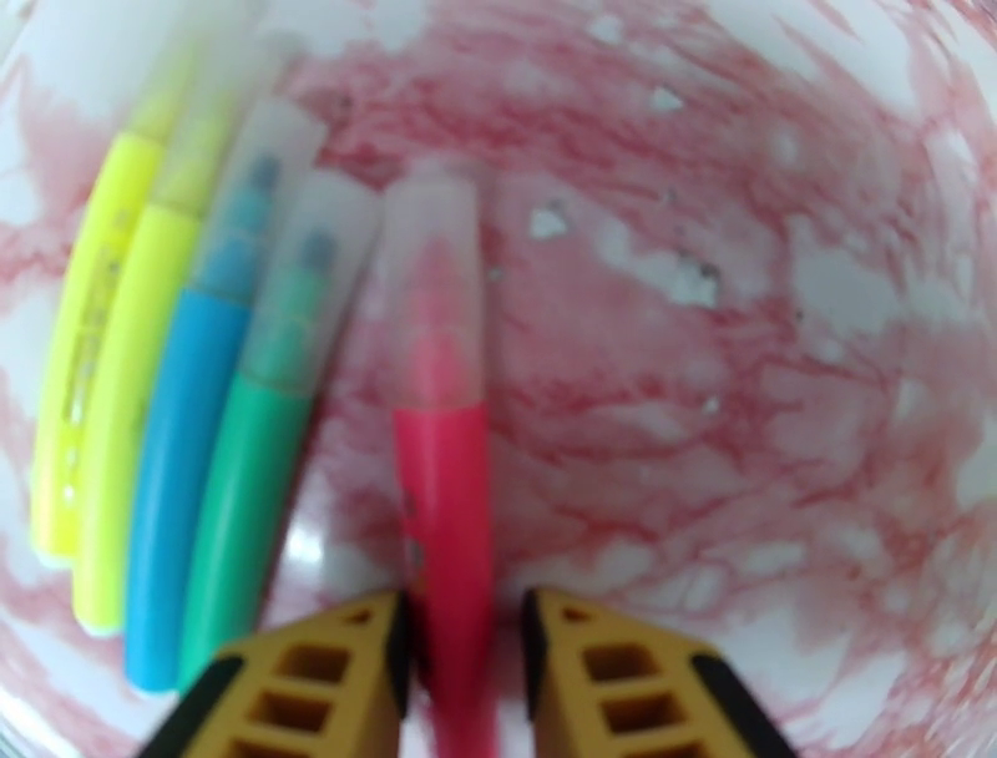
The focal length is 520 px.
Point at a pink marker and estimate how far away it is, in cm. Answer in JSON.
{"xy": [430, 208], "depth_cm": 8.2}
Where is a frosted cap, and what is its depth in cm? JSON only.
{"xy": [330, 230], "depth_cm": 8.4}
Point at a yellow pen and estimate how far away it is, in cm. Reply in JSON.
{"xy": [243, 69], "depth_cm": 8.5}
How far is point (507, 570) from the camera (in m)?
0.093
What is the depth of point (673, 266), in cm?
9.0
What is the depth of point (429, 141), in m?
0.089
